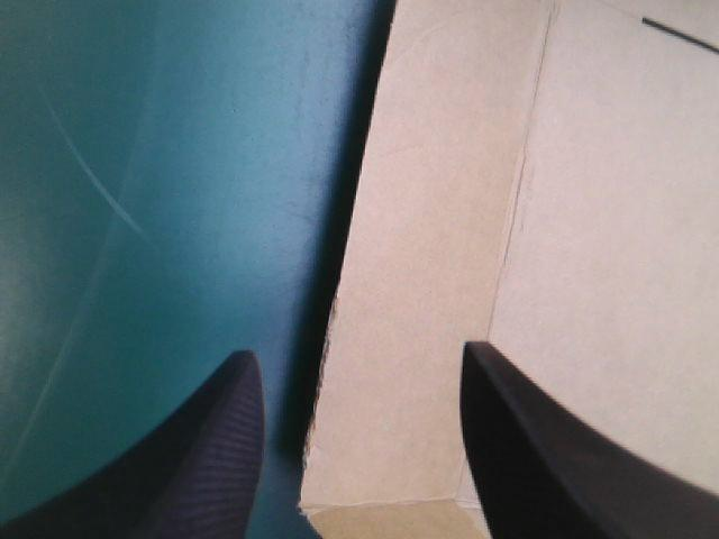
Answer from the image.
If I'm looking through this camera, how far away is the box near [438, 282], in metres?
roughly 0.294 m

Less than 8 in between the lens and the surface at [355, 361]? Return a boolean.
false

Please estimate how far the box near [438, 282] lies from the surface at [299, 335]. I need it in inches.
roughly 3.1 in

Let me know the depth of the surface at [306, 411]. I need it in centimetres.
roughly 27.2 cm

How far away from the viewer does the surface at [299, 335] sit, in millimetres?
roughly 272 mm

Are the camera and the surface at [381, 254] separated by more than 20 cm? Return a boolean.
true

